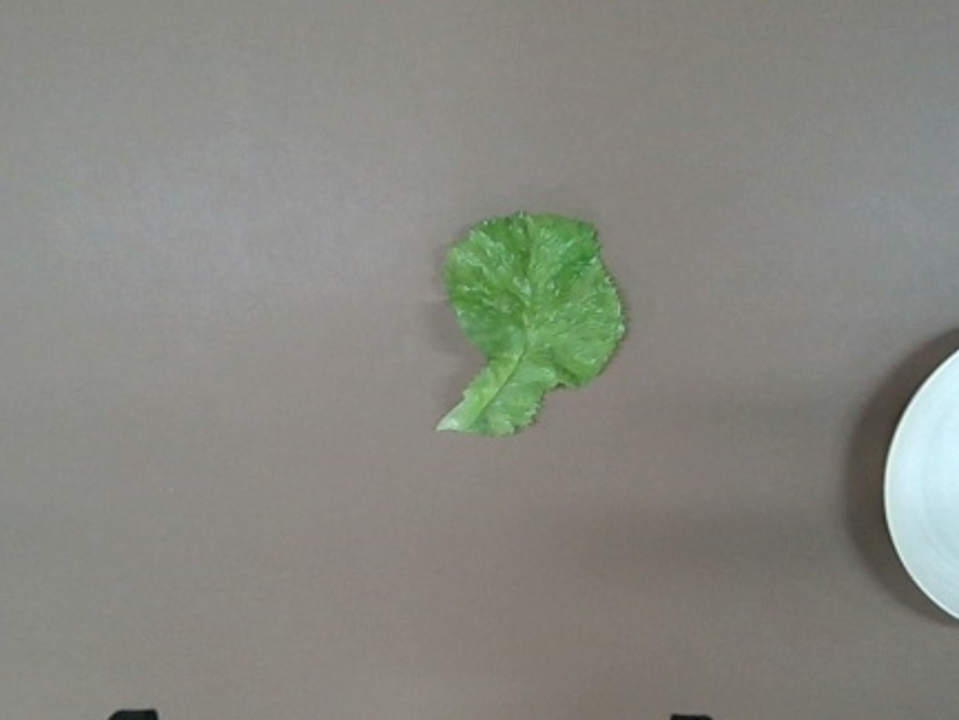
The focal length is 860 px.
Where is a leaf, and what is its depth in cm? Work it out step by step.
Location: (532, 291)
Opposite edges: (529, 421), (538, 215)
Size in the image = √((538 - 529)² + (421 - 215)²) = 206 px
Real size ≈ 14.2 cm
Distance = focal length × real size / size in the image = 860 × 14.2 / 206 = 59.3 cm
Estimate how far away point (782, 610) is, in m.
0.626
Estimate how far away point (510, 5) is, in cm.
56.7
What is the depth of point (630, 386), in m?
0.606
